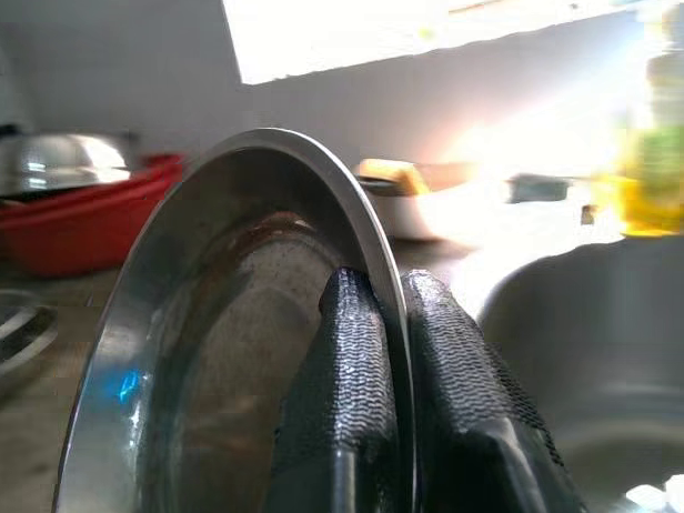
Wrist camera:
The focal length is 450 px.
**Where along the depth axis is point (83,401), counting from the camera in mm?**
Approx. 192 mm

**Where along the depth axis is point (38,163), counting from the camera in mm?**
Approx. 575 mm

**Where along the depth axis is point (38,374), counting from the camera in mm?**
Approx. 356 mm

**Where along the depth axis is point (265,147), counting from the camera in mm?**
Approx. 135 mm

